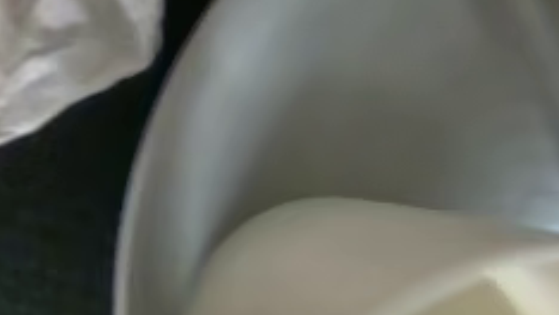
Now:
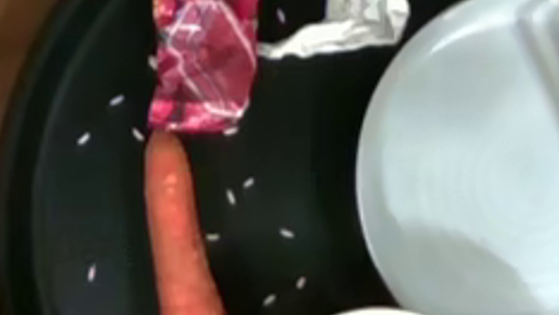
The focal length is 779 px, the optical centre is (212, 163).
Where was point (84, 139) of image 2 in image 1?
out of view
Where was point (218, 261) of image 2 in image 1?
out of view
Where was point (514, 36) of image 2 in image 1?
out of view
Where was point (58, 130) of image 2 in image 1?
out of view
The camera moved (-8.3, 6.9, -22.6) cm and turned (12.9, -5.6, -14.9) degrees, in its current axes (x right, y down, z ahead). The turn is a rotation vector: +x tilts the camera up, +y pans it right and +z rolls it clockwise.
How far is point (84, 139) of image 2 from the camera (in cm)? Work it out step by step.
Match in image 1: out of view, so can't triangulate
Depth by eye ≈ 36.3 cm
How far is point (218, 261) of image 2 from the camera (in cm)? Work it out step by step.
Match in image 1: out of view, so can't triangulate
Depth by eye ≈ 36.7 cm
